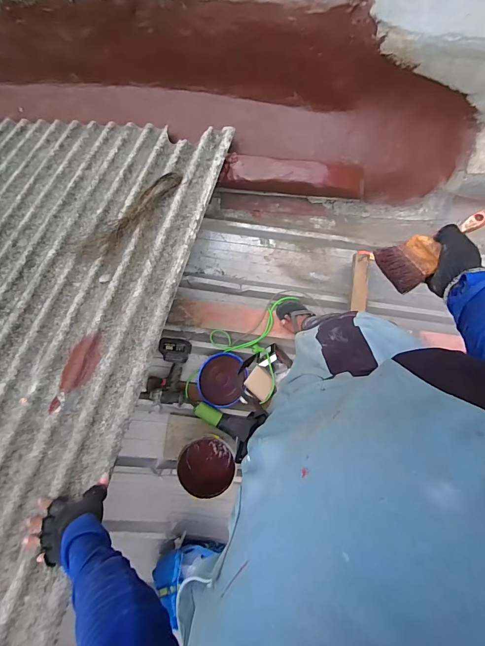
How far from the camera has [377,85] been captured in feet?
3.72

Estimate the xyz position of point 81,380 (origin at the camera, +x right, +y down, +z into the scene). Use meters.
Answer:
(-0.369, 0.131, 0.794)

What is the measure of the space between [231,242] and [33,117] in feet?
3.12

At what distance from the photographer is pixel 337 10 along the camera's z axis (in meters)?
0.96

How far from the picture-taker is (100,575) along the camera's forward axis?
0.46 metres

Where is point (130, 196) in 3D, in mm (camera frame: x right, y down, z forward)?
(-350, -398, 1091)

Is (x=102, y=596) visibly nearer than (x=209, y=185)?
Yes

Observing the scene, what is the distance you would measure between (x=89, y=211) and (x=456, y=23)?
3.826 ft

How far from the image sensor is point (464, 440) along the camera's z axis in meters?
0.17

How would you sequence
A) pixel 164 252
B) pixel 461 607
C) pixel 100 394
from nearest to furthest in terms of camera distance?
pixel 461 607 → pixel 100 394 → pixel 164 252

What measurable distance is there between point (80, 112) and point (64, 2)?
38.8cm

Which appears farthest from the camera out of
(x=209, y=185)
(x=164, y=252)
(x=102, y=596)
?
(x=209, y=185)

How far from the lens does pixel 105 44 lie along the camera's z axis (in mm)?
1202

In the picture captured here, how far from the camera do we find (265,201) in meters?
1.46

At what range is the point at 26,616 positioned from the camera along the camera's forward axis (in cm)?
60.1

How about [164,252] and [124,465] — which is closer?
[164,252]

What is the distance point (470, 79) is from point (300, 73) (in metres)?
0.53

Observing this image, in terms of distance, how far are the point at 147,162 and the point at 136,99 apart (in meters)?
0.34

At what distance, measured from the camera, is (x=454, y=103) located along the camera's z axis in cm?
120.1

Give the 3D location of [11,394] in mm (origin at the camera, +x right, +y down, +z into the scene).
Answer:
(-529, 164, 794)

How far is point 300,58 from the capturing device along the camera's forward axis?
1.09 m

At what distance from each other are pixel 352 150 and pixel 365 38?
34.4 cm

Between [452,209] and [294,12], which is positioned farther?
[452,209]
